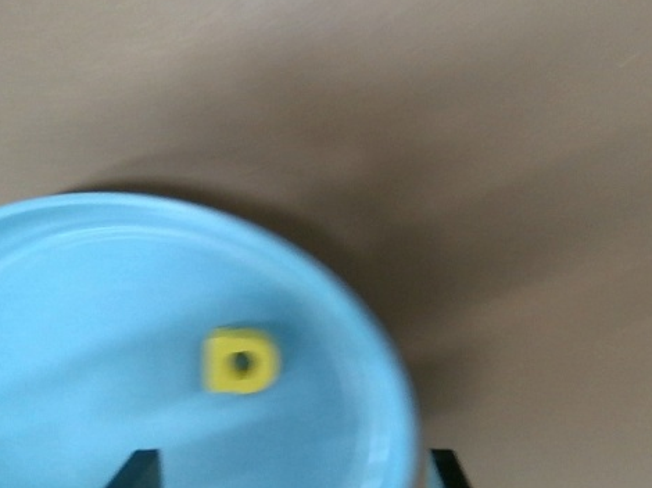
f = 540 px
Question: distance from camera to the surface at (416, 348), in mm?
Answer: 209 mm.

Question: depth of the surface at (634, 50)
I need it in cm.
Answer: 17.7 cm.

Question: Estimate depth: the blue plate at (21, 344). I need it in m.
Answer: 0.196 m.

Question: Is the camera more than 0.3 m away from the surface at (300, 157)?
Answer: No.

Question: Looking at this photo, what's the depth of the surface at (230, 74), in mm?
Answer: 174 mm.

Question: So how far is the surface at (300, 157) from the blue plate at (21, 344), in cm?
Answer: 12.4 cm.

